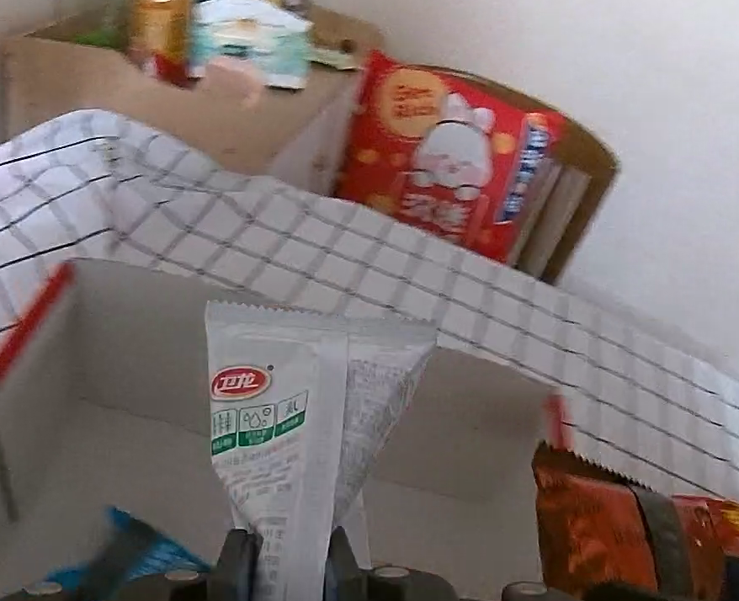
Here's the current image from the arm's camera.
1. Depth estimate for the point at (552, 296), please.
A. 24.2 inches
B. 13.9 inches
A.
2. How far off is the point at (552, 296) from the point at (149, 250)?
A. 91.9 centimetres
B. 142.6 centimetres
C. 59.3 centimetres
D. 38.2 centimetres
D.
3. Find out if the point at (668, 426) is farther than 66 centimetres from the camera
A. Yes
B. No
B.
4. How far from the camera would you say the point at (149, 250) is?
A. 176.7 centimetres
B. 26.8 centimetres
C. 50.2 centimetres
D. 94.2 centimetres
C.
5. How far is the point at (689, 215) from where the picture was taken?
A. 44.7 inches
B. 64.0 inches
A.
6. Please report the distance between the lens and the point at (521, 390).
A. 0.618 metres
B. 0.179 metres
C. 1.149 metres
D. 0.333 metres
D.
